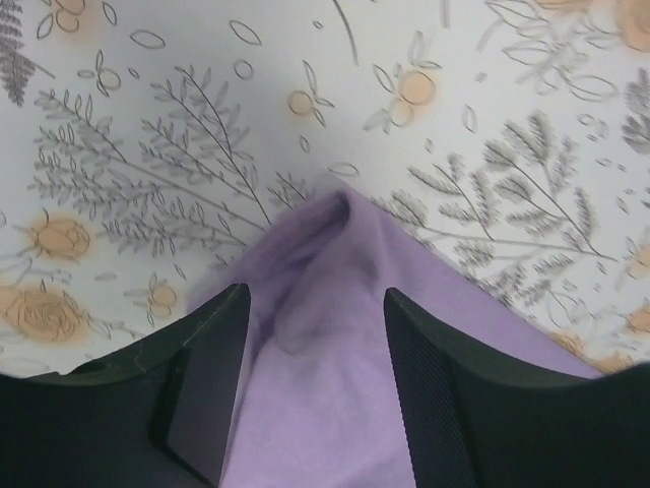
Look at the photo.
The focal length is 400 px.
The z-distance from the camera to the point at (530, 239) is 17 centimetres.
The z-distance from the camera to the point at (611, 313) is 20 centimetres.
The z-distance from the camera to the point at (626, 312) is 20 centimetres.
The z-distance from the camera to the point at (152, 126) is 14 centimetres.
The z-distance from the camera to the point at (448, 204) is 16 centimetres.
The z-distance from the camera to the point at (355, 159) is 15 centimetres.
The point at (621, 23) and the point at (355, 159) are 10 centimetres apart.
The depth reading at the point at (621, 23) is 14 centimetres.
